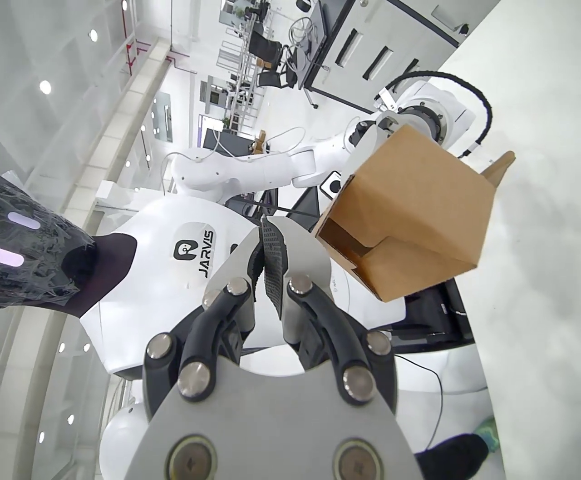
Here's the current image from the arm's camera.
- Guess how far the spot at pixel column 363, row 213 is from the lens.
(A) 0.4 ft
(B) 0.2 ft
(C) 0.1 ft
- A
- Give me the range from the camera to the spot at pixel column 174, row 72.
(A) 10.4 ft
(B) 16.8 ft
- B
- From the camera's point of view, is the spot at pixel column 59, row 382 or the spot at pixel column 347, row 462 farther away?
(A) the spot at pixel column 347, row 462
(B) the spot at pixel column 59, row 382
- B
